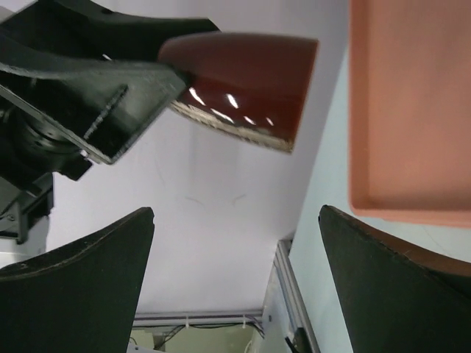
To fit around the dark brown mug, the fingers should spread 72 millimeters.
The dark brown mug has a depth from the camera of 146 millimeters.
